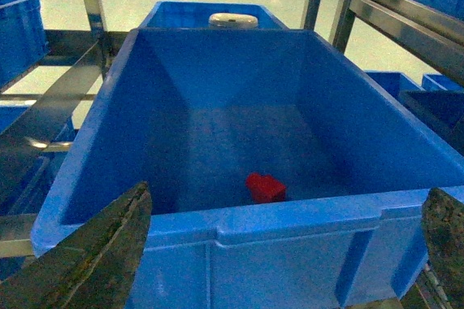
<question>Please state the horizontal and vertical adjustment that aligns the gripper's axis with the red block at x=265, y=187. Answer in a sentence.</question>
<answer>The sideways and vertical offset from the gripper's axis to the red block at x=265, y=187 is 0.003 meters left and 0.246 meters down.</answer>
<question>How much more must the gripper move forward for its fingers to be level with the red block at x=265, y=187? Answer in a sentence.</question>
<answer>The gripper's remaining advance to be level with the red block at x=265, y=187 is 0.277 meters.</answer>
